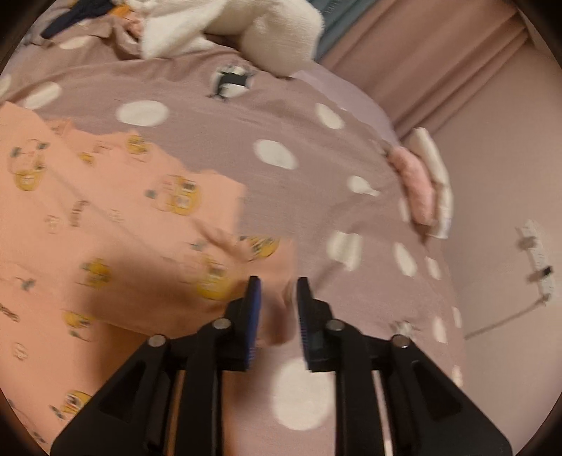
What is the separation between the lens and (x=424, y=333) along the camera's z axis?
0.883 feet

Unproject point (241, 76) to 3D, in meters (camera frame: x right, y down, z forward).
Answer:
(-0.064, -0.245, 0.279)

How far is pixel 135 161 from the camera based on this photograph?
0.14 metres

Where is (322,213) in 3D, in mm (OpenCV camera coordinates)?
(51, -19, 264)

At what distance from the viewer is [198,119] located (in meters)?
0.23

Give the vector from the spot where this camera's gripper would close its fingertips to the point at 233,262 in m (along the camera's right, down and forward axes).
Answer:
(-0.031, -0.013, 0.005)

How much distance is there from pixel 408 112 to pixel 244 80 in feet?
3.84

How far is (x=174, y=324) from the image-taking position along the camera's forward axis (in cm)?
10.8

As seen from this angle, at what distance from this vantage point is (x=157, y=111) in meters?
0.20

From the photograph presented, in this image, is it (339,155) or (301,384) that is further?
(339,155)

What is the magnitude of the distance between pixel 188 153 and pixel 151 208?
0.09 m

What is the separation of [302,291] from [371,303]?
0.554 feet

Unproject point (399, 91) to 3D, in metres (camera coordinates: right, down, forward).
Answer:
(0.658, -0.767, 0.881)

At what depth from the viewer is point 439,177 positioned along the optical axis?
1.287 feet

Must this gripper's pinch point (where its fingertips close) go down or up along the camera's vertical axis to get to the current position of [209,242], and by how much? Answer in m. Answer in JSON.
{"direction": "up", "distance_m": 0.026}

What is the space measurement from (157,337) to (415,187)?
52.3cm

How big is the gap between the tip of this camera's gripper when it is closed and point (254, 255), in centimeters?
2.6

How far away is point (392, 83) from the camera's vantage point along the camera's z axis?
0.85 meters

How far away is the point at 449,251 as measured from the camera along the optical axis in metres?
0.79

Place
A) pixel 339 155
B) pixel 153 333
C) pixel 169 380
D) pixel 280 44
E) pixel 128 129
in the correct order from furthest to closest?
1. pixel 339 155
2. pixel 280 44
3. pixel 128 129
4. pixel 153 333
5. pixel 169 380

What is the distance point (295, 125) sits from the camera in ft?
1.07

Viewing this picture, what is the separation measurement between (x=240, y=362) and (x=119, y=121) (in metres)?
0.25

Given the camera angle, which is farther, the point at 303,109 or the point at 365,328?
the point at 303,109

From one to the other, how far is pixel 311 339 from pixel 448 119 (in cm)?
156.9

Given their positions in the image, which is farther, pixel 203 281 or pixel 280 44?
pixel 280 44

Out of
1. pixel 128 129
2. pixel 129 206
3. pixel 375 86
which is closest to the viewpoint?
pixel 129 206

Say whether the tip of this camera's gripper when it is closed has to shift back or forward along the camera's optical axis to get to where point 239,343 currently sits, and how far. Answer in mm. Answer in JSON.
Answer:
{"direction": "back", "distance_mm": 59}
